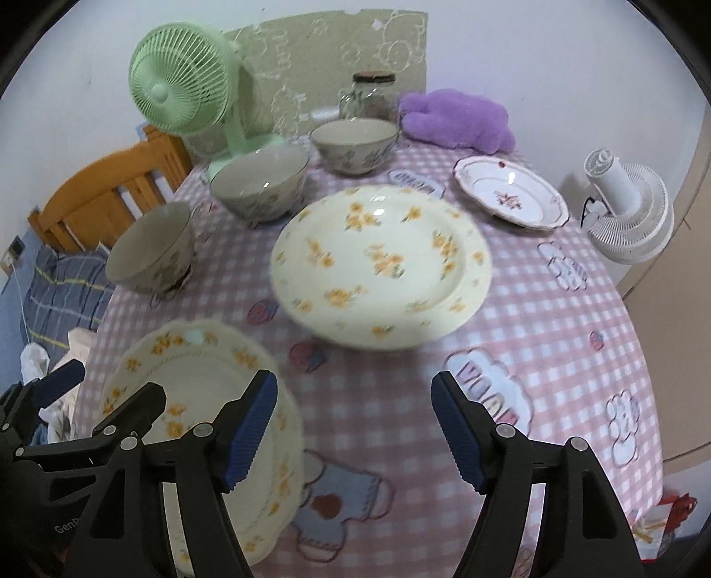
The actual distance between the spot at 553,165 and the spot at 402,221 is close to 59 centimeters.
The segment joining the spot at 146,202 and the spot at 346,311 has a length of 74 centimeters.
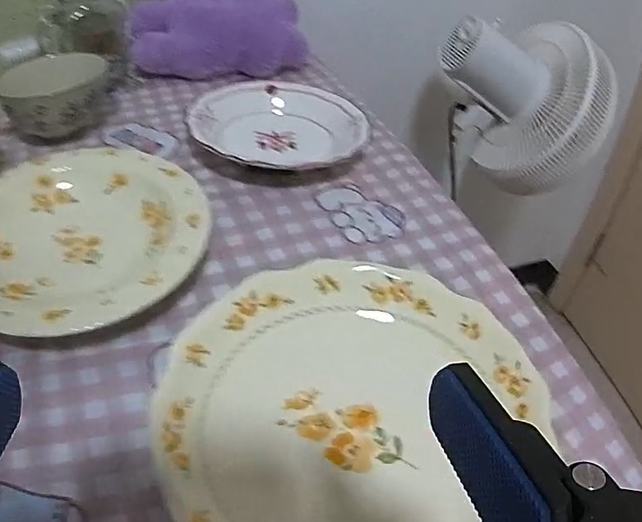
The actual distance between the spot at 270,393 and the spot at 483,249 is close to 22 centimeters.
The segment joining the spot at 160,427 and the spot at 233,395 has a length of 5 centimeters.
